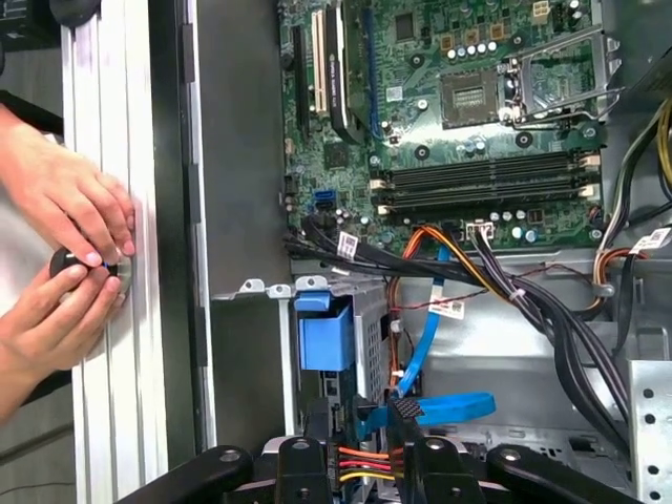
front-most of the surface at (x=68, y=345), the surface at (x=249, y=125): the surface at (x=249, y=125)
lens-to-surface at (x=635, y=256) distance: 23 centimetres
the surface at (x=531, y=271) camera depth: 31 centimetres
the surface at (x=83, y=192) or the surface at (x=53, y=427) nearer camera: the surface at (x=83, y=192)
viewer distance to the surface at (x=380, y=255): 27 centimetres
range the surface at (x=68, y=345) to the surface at (x=531, y=271): 44 centimetres
